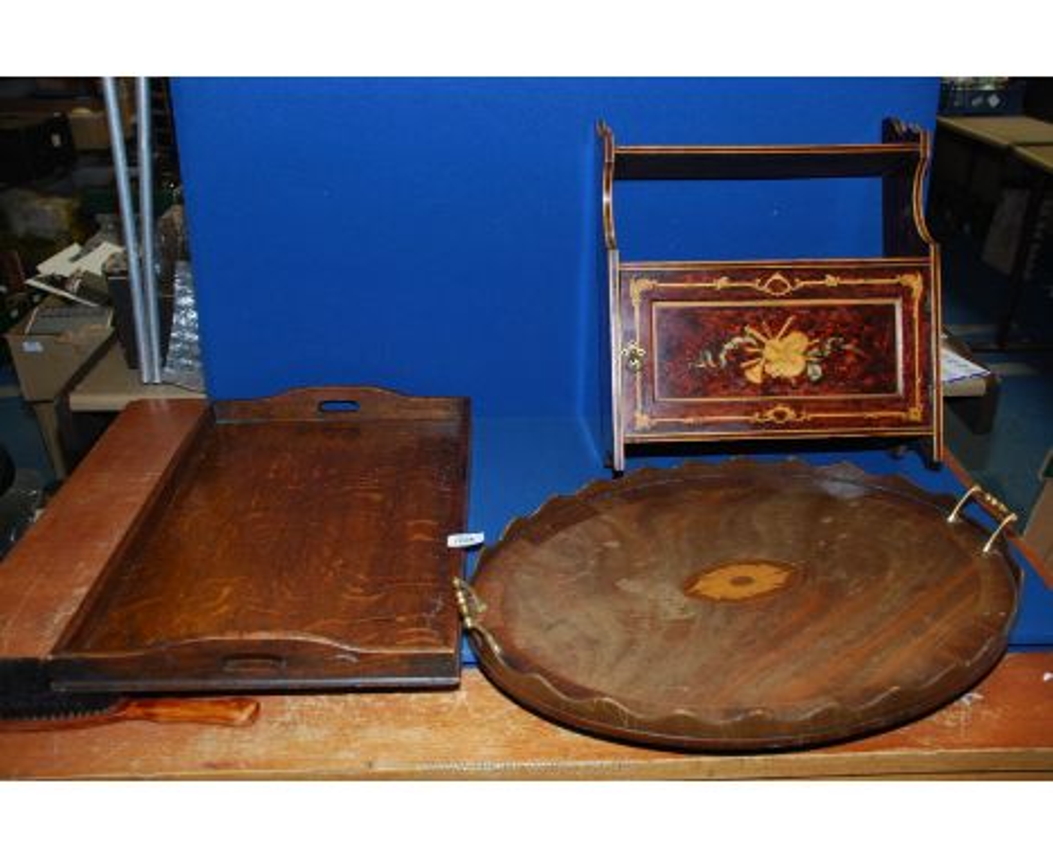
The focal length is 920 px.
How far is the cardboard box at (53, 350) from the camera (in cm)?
235.5
